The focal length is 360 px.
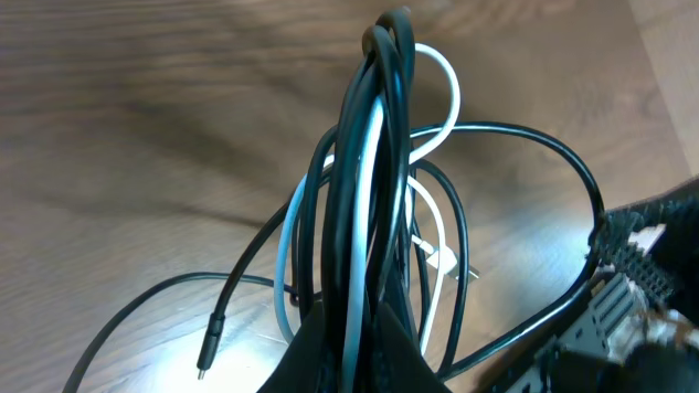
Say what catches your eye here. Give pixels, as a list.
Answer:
- cables (371, 162)

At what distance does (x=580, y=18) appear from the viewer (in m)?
0.578

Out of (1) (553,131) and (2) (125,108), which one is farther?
(1) (553,131)

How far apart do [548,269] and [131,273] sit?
18.62 inches

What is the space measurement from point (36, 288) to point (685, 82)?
36.98 inches

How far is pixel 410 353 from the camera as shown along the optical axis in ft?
0.221

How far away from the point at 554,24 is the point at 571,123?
156 mm

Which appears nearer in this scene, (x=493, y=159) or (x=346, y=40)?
(x=346, y=40)

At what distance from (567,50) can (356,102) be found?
61.4 centimetres

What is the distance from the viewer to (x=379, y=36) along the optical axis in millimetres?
85

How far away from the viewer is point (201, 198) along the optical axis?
0.297 metres

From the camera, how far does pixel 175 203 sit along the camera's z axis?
28.7 cm

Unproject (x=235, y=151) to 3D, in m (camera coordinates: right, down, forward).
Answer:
(-0.099, -0.039, 0.313)

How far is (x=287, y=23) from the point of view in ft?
1.144

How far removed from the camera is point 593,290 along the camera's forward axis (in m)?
0.484

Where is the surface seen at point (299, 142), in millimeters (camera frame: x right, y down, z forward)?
(-47, -51, 340)

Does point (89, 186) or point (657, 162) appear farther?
point (657, 162)

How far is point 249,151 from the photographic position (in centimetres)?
31.8
